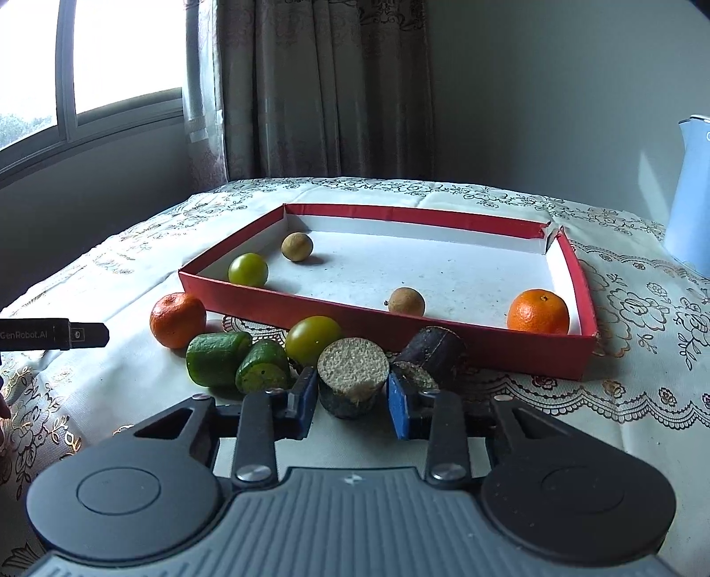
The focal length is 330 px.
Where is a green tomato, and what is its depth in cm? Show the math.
Location: (247, 269)
Edges: (229, 266), (268, 272)
Span in pixels = √((268 − 229)² + (272 − 266)²) = 39 px
Actual span ≈ 3.4 cm
Distance from the camera = focal length × actual span / span in pixels = 330 × 3.4 / 39 = 28.8 cm
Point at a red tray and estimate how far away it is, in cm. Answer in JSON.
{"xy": [488, 345], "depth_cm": 17.8}
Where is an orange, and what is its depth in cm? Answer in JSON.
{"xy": [538, 312], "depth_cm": 18.1}
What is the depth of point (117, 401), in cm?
17.0
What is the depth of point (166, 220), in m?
0.53
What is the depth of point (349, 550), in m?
0.04
